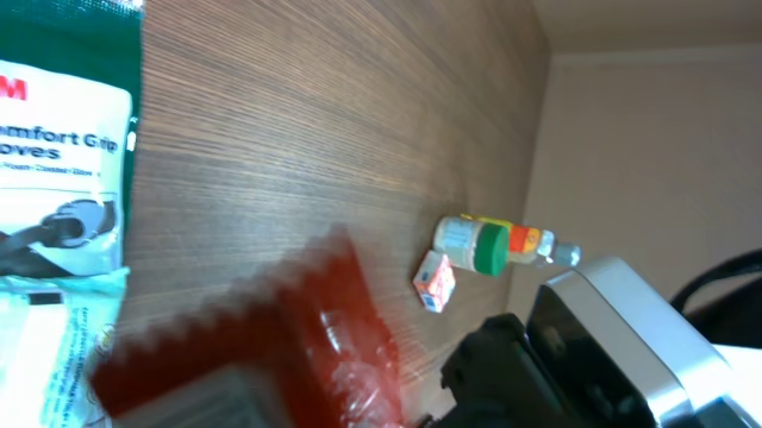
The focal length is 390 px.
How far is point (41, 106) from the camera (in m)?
0.149
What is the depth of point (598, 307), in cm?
9.8
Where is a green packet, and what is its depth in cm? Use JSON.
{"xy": [69, 39], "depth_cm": 16.0}
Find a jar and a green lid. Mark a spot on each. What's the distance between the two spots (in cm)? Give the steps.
Jar: pixel (472, 241), depth ≈ 47.6 cm
Green lid: pixel (491, 255), depth ≈ 46.7 cm
Offset across the image ≈ 2.6 cm
Depth offset = 47.6 - 46.7 = 0.9 cm
Total distance = √(offset across the image² + depth offset²) = √(2.6² + 0.9²) = 2.8 cm
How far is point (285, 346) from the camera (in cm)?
30.7
